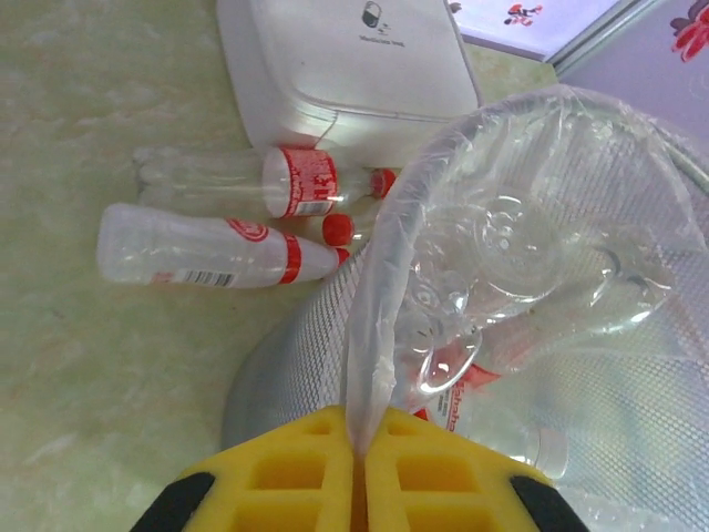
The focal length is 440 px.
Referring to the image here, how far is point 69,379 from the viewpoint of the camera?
29.6 cm

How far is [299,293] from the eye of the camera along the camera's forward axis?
1.324 ft

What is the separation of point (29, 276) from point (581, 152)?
1.143 feet

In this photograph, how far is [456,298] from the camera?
0.677ft

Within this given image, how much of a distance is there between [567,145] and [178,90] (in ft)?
1.183

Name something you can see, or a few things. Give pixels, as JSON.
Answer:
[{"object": "clear bag", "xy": [371, 321]}]

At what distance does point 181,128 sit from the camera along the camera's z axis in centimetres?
39.5

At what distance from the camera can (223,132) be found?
41.4 cm

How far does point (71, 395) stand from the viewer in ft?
0.963

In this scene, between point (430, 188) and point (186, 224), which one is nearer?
point (430, 188)

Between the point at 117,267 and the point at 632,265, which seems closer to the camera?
the point at 632,265

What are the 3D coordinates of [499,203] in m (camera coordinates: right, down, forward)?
(0.062, -0.027, 0.188)

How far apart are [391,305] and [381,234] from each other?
0.076 ft

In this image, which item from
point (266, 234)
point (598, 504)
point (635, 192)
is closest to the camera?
point (635, 192)

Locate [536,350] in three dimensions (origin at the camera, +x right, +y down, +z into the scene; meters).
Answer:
(0.096, 0.045, 0.228)

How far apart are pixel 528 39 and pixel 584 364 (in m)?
0.711

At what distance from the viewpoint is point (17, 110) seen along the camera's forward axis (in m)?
0.331

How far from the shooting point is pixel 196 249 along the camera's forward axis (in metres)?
0.311
